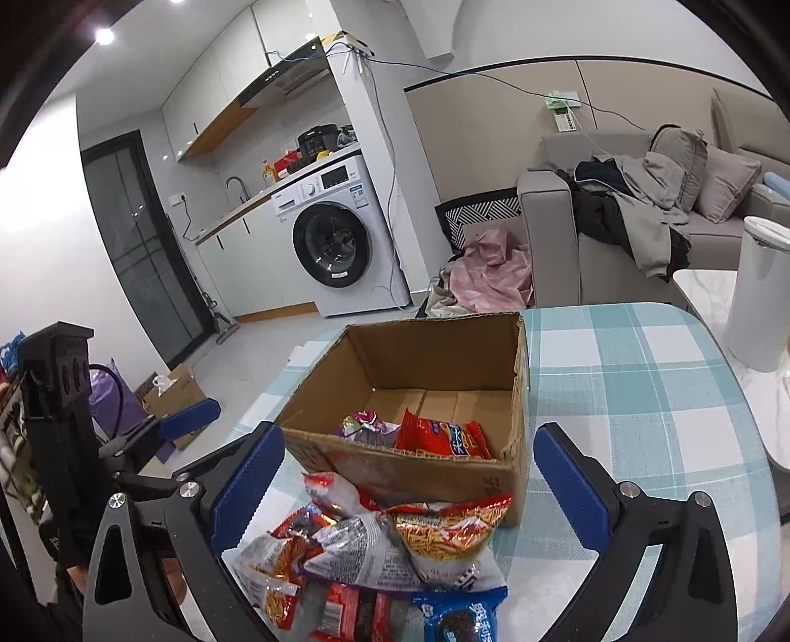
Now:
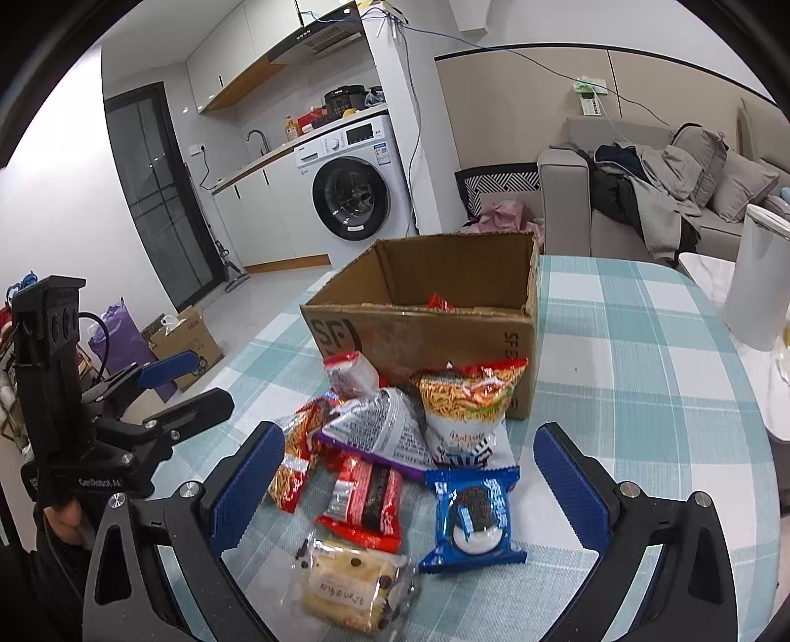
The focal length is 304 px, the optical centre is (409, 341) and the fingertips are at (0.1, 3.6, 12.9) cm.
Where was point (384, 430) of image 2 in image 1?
[365, 566]
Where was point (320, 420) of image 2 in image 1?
[302, 547]
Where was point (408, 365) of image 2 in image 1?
[387, 488]
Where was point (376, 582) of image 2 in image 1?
out of view
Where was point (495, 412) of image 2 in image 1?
[476, 551]
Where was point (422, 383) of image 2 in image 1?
[399, 522]
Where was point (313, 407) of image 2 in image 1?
[294, 537]
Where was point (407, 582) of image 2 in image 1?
out of view
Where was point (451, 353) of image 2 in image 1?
[429, 486]
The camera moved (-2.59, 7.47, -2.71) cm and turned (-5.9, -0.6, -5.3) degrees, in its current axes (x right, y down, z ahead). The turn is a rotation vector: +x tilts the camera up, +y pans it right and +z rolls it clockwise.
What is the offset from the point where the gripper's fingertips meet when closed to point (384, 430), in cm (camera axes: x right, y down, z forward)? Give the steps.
Match in image 1: (365, 566)
Lens distortion: too large to triangulate
Depth by eye: about 21.6 cm
Right of the camera: about -1.8 cm
Down from the camera: about 6.5 cm
From the fingertips = (right, down, depth) - fingertips = (-1.8, 6.5, 21.6) - (0.1, 3.6, 12.9) = (-1.9, 2.9, 8.7) cm
Between the fingers? no
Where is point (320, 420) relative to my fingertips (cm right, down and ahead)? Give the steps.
Match in image 1: (302, 547)
Lens distortion: too large to triangulate
Depth by eye: about 24.4 cm
Right of the camera: about -7.6 cm
Down from the camera: about 6.6 cm
From the fingertips = (right, down, depth) - fingertips = (-7.6, 6.6, 24.4) - (0.1, 3.6, 12.9) = (-7.7, 3.0, 11.5) cm
Between the fingers? no
